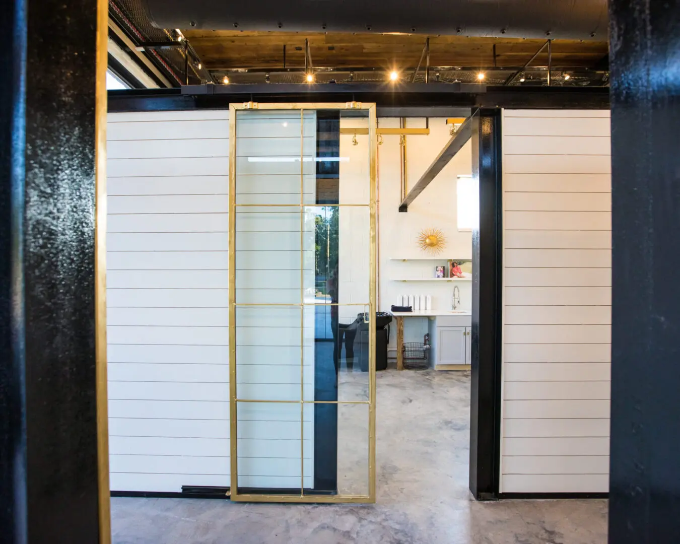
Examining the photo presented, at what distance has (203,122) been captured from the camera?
2.59 m

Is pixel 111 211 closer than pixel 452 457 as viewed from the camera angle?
Yes

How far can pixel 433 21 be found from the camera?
193 centimetres

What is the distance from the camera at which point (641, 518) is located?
397 millimetres

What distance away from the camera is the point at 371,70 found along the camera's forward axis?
13.3 feet

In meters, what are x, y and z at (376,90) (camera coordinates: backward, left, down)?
(-2.53, -0.27, -1.37)

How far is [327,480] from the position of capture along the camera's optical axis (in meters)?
2.55

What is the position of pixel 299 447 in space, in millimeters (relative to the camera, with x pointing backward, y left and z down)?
(-2561, 305, 1334)

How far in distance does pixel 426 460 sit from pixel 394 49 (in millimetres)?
4226

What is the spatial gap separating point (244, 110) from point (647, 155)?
2655 millimetres

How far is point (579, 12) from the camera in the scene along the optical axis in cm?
188

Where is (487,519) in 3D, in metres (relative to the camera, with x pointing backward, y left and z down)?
(-2.33, -1.02, 1.72)

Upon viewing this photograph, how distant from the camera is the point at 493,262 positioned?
2.54 m

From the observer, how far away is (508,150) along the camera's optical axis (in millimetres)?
2545

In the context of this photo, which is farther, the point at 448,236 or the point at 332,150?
the point at 448,236

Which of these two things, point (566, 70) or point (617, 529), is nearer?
point (617, 529)

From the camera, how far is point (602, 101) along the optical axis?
99.2 inches

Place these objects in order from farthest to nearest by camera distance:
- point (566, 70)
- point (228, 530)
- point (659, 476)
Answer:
1. point (566, 70)
2. point (228, 530)
3. point (659, 476)

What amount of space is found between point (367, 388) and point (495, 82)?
415 centimetres

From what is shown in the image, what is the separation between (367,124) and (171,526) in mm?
3183

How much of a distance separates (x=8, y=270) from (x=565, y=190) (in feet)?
10.0

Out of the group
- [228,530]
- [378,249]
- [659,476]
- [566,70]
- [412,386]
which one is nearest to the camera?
[659,476]

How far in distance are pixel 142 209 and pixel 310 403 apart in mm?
1974
